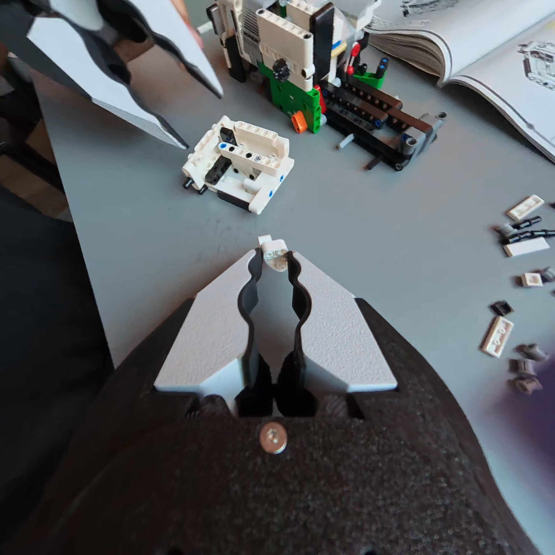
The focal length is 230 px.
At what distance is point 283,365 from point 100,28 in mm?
277

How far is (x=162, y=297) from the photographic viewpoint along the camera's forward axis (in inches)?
6.84

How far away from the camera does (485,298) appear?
0.149m

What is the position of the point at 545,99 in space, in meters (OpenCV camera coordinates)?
(0.209, -0.139, 0.182)

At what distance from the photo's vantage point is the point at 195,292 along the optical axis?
0.565 ft

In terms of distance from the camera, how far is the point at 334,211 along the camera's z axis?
0.181 metres

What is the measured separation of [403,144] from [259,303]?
6.22 inches

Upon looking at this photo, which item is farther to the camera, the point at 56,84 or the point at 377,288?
the point at 56,84

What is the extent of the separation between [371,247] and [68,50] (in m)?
0.237

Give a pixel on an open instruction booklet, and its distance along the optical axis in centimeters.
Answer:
(480, 54), 20.1 centimeters

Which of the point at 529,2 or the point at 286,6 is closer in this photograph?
the point at 286,6

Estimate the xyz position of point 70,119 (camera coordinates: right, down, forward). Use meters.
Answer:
(-0.224, -0.171, 0.251)

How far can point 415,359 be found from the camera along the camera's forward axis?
0.070 metres

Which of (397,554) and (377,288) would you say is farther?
(377,288)

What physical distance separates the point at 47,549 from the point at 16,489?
0.188 meters

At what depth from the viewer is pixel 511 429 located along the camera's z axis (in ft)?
0.414

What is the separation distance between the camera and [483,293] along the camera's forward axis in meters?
0.150

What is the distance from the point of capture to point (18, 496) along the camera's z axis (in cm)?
14.6
